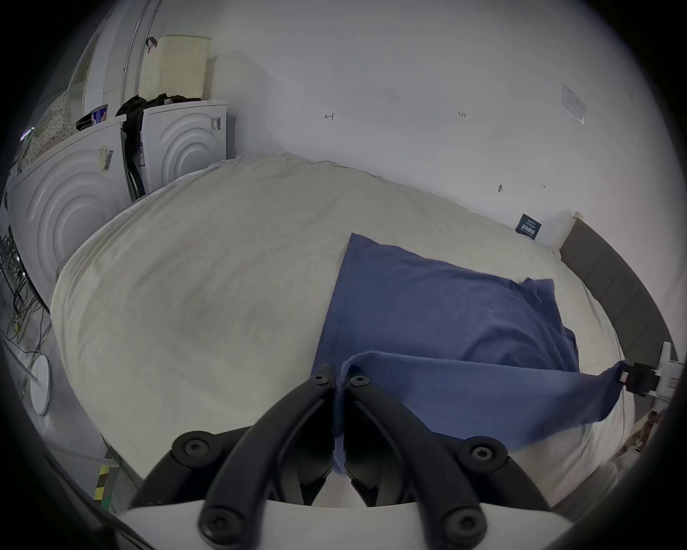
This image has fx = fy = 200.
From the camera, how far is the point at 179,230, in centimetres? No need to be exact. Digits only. 41
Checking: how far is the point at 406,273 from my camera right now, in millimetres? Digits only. 386
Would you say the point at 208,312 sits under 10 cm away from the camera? Nope
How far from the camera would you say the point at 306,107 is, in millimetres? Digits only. 758
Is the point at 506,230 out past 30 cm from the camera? Yep
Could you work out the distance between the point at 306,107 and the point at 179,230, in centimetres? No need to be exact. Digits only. 82
